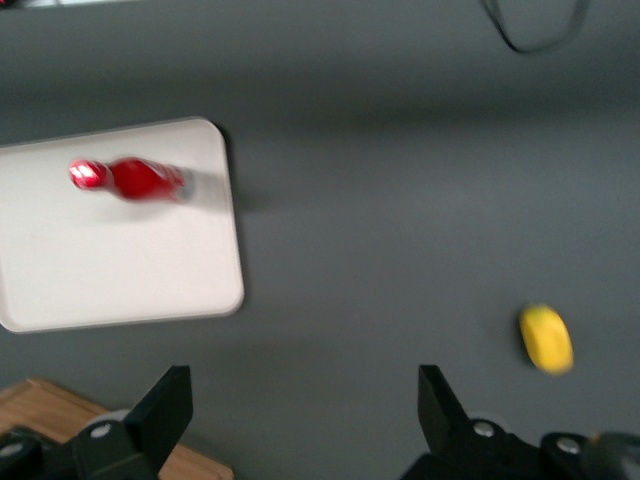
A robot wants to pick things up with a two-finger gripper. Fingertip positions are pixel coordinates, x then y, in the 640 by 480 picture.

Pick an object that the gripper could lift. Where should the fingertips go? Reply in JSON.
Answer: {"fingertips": [[510, 338], [573, 334]]}

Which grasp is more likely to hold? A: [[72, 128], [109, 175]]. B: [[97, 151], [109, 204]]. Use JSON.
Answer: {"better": "B", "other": "finger_hits_object"}

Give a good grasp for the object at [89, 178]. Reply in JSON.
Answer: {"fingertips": [[110, 211], [111, 144]]}

